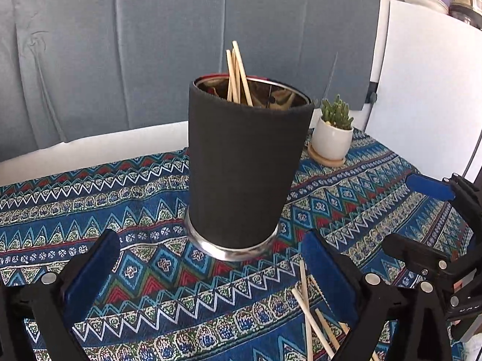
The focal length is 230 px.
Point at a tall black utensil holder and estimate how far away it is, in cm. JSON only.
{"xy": [246, 151], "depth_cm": 15.8}
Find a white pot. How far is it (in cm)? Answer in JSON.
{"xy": [330, 141], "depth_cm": 36.7}
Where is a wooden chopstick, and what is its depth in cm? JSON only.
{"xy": [236, 48], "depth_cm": 20.8}
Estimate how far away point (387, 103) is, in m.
0.637
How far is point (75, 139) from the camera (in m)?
0.404
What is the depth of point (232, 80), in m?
0.211
